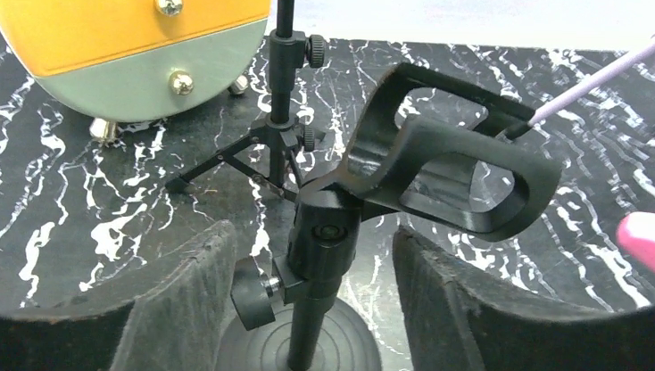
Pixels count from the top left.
Which is the far one, the point at x=337, y=196 or the point at x=36, y=87?
the point at x=36, y=87
is the point at x=207, y=333 nearer to camera compared to the point at x=85, y=175
yes
The point at x=148, y=85 is less than 7 inches from camera, true?
no
Next, the distance between the point at x=348, y=37 and the point at x=148, y=85.
~13.0 inches
what depth is the point at x=139, y=51 at
~12.8 inches
Depth reading at the point at x=348, y=37?
~22.9 inches
